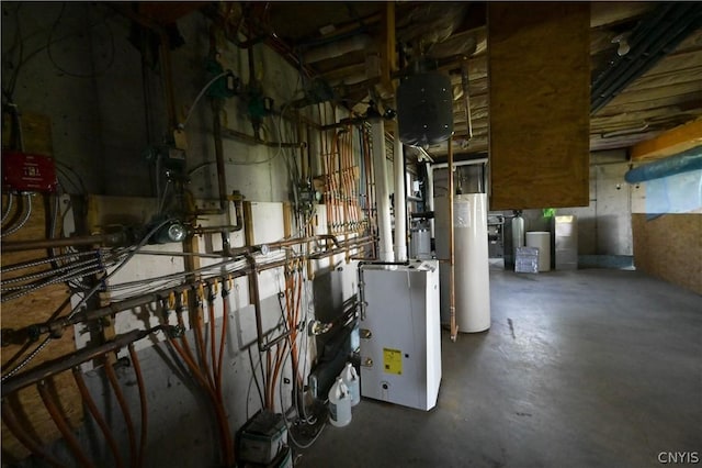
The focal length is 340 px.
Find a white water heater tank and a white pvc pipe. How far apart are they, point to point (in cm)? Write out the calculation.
White water heater tank: pixel (465, 260), depth ≈ 326.5 cm
White pvc pipe: pixel (382, 192), depth ≈ 241.9 cm
Offset in the image plane ≈ 103.7 cm
Depth offset = 326.5 − 241.9 = 84.6 cm
Straight-line distance = √(offset in the image plane² + depth offset²) = √(103.7² + 84.6²) = 133.8 cm
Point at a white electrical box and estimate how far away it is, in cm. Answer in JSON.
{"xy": [400, 333], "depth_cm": 219.7}
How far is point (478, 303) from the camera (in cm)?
327.2
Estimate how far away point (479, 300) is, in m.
3.27
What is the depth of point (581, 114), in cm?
135.1
